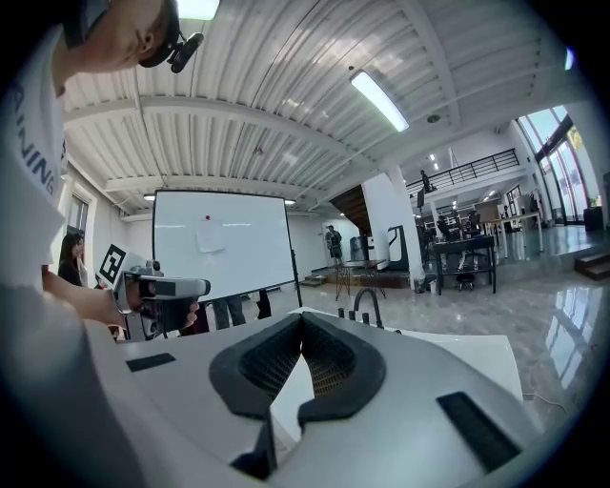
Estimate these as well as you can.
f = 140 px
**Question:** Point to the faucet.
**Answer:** (376, 305)

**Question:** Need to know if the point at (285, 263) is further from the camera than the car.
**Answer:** I don't see any car in this image.

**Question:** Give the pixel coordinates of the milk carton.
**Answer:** I can't tell, because I don't see any milk carton.

